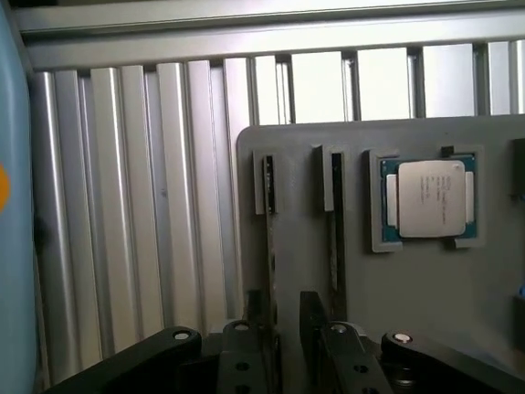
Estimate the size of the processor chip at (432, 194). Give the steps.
Physical size ≈ 4.2 cm
Opposite edges: (432, 160), (432, 237)
Apparent size = 237 − 160 = 77 px
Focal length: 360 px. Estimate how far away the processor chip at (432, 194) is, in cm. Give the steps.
Depth = focal length × physical size ÷ apparent size = 360 × 4.2 ÷ 77 = 19.6 cm
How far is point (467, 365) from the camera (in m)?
0.09
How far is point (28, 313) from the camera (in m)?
0.18
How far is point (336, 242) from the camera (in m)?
0.20
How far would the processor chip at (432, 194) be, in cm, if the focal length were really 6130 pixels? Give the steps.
Depth = focal length × physical size ÷ apparent size = 6130 × 4.2 ÷ 77 = 334.4 cm
